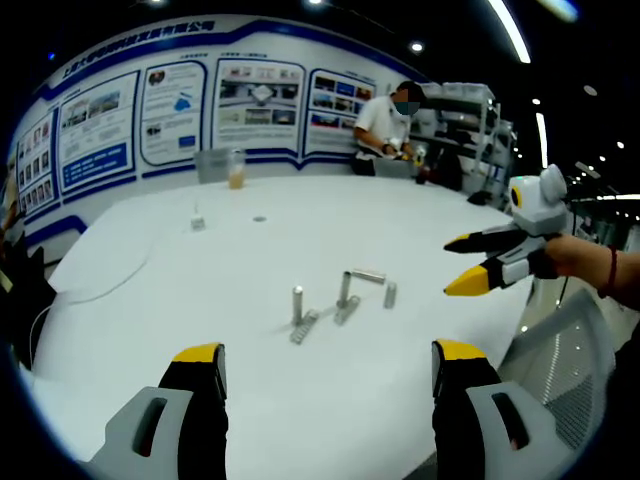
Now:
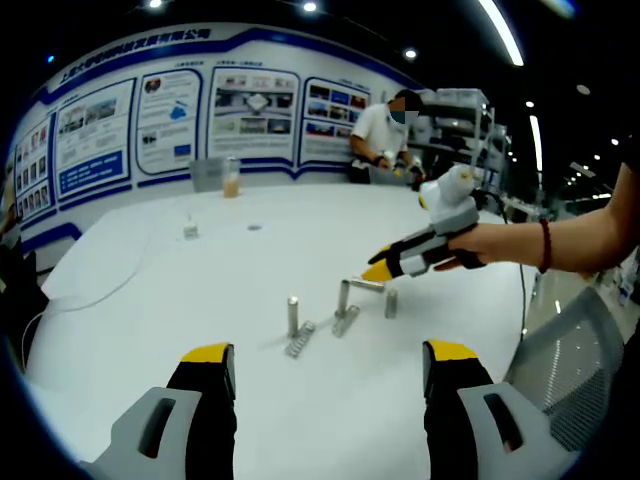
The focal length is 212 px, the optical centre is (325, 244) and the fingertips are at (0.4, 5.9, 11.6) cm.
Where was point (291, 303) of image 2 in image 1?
[296, 292]
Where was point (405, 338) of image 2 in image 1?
[403, 329]
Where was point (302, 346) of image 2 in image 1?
[306, 333]
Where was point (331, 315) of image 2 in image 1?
[333, 304]
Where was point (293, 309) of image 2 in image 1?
[298, 298]
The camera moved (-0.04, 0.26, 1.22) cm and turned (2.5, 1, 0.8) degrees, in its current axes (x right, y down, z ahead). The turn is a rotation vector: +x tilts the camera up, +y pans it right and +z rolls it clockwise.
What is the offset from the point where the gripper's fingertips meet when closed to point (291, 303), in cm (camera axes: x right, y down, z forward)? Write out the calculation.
Match in image 1: (296, 292)
Lens distortion: small
Corrected for the turn = (296, 292) rotated by (-2.5, -1, -0.8) degrees = (293, 302)
Disparity in x = 293 - 291 = 2 px, too small to triangulate
Depth by eye ≈ 21.9 cm
Right of the camera ≈ -3.6 cm
Down from the camera ≈ 6.3 cm
From the fingertips = (right, down, depth) - fingertips = (-3.6, 6.3, 21.9) - (0.4, 5.9, 11.6) = (-4.0, 0.4, 10.3) cm
Is that point where the fingertips would close? no
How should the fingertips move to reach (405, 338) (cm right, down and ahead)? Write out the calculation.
Match in image 1: (403, 329)
Lens distortion: too large to triangulate
Depth by eye ≈ 24.9 cm
Right of the camera ≈ 10.7 cm
Down from the camera ≈ 12.5 cm
From the fingertips = (right, down, depth) - fingertips = (10.7, 12.5, 24.9) - (0.4, 5.9, 11.6) = (10.3, 6.6, 13.3) cm
Is that point where the fingertips would close? no
